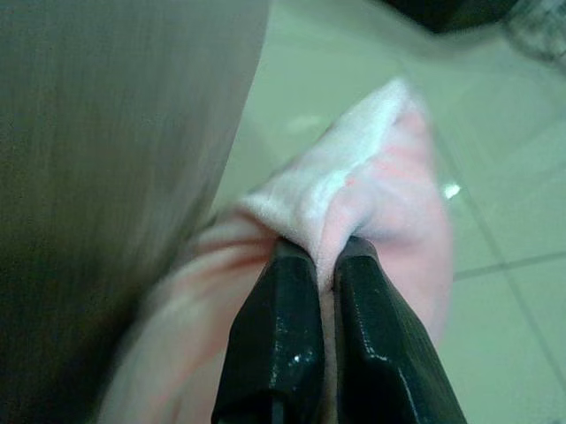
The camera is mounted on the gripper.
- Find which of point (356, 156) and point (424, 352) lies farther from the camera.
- Point (356, 156).
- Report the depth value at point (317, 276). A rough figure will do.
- 3 inches.
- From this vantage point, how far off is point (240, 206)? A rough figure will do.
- 4 inches.
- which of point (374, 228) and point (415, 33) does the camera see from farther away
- Point (415, 33).
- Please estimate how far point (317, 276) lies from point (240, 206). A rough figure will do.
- 2 inches.
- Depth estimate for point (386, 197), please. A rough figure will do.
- 4 inches.
